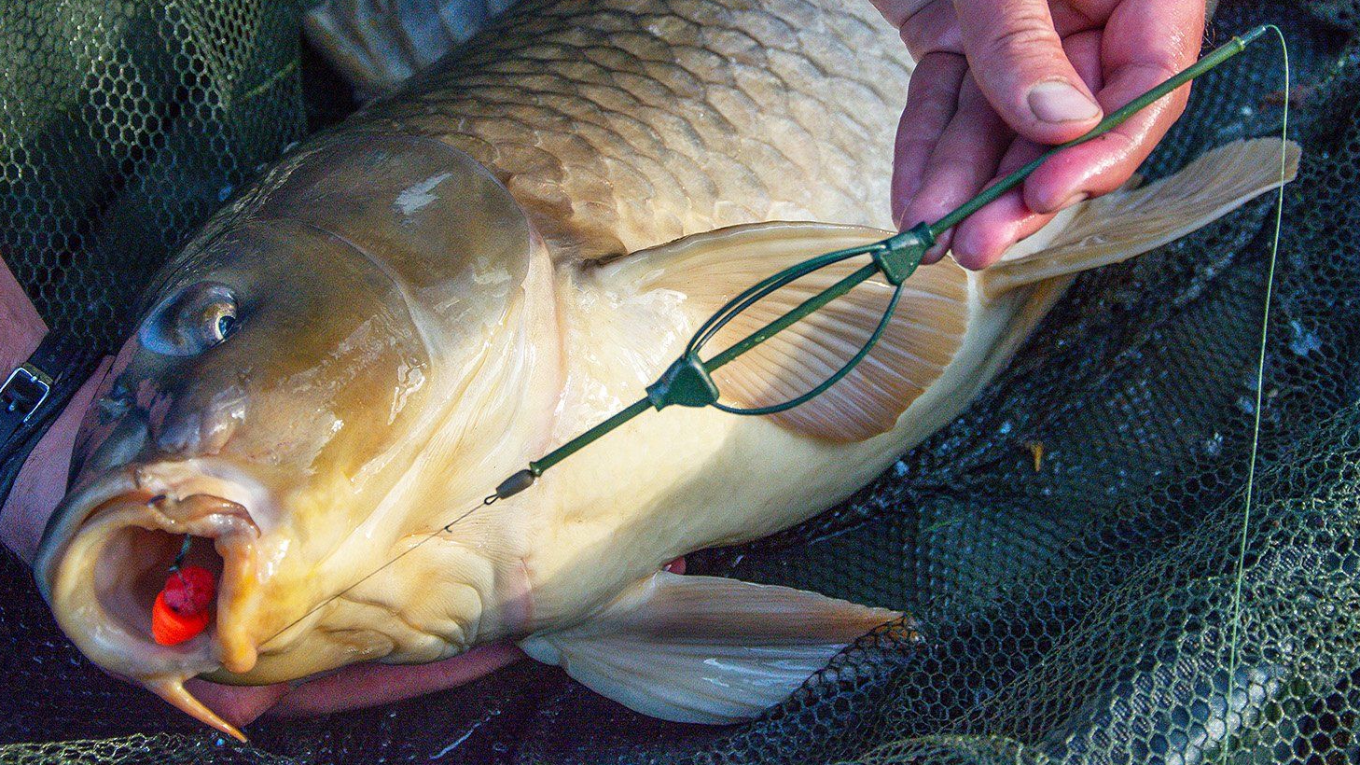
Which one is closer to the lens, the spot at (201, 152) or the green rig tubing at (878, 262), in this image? The green rig tubing at (878, 262).
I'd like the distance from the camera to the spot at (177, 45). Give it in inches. ~21.7in.
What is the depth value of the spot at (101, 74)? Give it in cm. ~53.8cm.
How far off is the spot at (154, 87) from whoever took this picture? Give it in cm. ~55.0cm.
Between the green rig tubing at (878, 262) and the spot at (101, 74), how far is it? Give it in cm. ~28.2cm.
